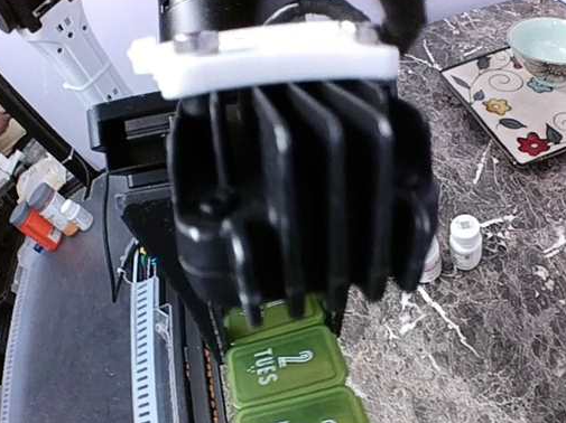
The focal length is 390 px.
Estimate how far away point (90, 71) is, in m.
0.31
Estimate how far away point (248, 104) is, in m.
0.05
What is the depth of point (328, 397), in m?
0.12
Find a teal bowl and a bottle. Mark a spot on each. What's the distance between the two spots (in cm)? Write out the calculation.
Teal bowl: pixel (554, 47), depth ≈ 40.1 cm
Bottle: pixel (464, 240), depth ≈ 31.0 cm
Offset across the image ≈ 32.1 cm
Depth offset = 40.1 - 31.0 = 9.1 cm
Straight-line distance = √(offset across the image² + depth offset²) = √(32.1² + 9.1²) = 33.4 cm
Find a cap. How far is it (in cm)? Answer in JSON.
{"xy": [38, 198], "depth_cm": 53.3}
